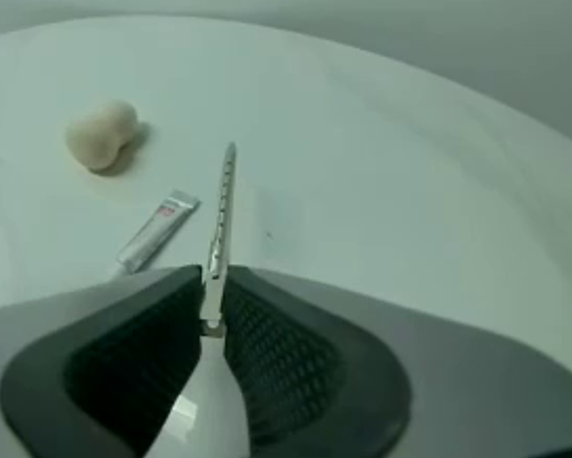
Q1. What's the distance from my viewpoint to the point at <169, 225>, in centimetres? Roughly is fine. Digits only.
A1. 19

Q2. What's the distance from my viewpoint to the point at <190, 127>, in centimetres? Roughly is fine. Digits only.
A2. 23

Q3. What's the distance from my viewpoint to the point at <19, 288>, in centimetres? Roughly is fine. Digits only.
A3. 16

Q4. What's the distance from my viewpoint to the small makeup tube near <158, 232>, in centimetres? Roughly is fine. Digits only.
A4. 18

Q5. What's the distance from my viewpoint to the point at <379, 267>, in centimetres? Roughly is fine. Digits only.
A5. 18

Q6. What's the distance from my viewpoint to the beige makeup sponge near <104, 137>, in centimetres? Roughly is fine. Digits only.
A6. 18

